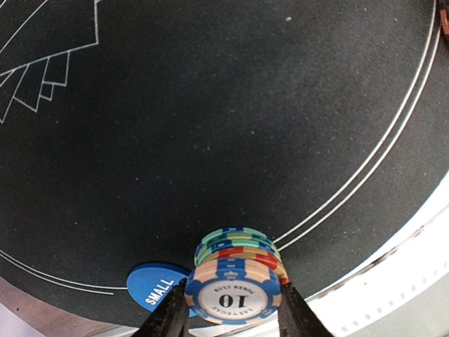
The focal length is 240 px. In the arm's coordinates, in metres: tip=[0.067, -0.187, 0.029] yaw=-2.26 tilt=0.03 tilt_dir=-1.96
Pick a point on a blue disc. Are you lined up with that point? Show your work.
Blue disc: at (150, 281)
Going straight down, the gripper lands at: (233, 295)
Gap right in the image ≈ -0.045 m
Gap up in the image ≈ -0.013 m (measured in the arm's xy plane; from this camera angle, the point appears above the landing spot)
Image right, in the arm's axes = (cos(yaw), sin(yaw)) = (cos(-2.26), sin(-2.26)) = (-0.636, -0.772)
Image up, in the arm's axes = (-sin(yaw), cos(yaw)) = (0.772, -0.636)
Move = gap right * image right + gap up * image up = -0.045 * (-0.636, -0.772) + (-0.013) * (0.772, -0.636) = (0.019, 0.043) m
Goal = tip + move = (0.067, -0.187) + (0.019, 0.043) = (0.086, -0.144) m
Distance to move = sqrt(0.019^2 + 0.043^2) = 0.047 m
Lined up (within 0.02 m)? 0.047 >= 0.02, so no
